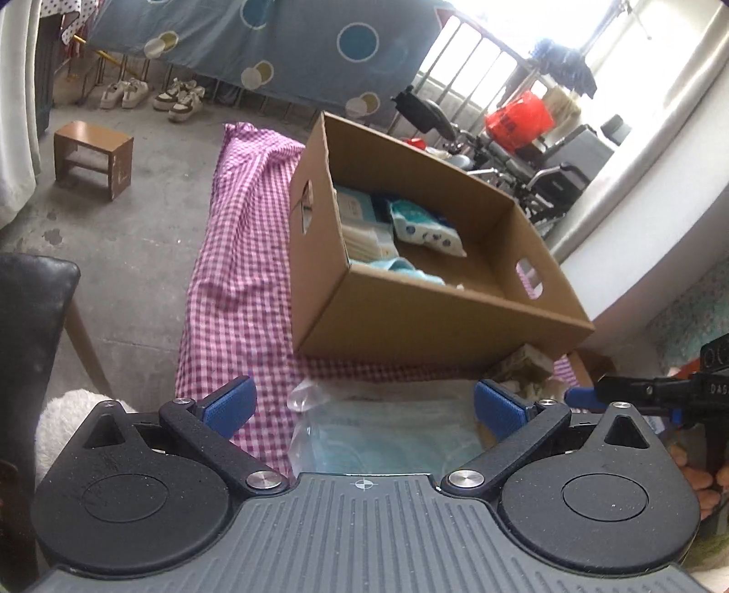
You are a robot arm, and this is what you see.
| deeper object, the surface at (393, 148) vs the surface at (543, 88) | the surface at (543, 88) |
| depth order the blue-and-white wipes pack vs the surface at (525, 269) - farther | the surface at (525, 269) |
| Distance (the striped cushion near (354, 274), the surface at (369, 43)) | not in this picture |
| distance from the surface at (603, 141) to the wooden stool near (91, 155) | 226.8 cm |
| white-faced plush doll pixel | not in view |
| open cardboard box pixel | (410, 315) |
